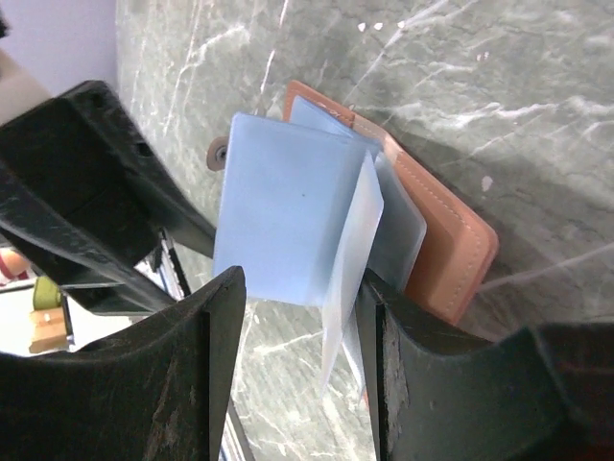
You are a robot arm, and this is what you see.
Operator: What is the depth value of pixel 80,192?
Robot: 20.5 cm
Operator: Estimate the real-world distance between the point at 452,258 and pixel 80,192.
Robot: 19.4 cm
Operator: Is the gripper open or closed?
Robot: The gripper is partly open, with a visible gap between its fingers.
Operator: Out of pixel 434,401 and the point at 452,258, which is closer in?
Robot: pixel 434,401
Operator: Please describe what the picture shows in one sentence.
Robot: A black two-fingered gripper is positioned over a tan, stitched-edge item with pale blue and white flaps, which rests on a grey-green marbled surface.
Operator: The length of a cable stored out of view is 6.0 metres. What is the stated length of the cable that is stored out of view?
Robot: The stated length of the cable is 6.0 metres.
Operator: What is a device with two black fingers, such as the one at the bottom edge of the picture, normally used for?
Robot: Grasping and holding objects.
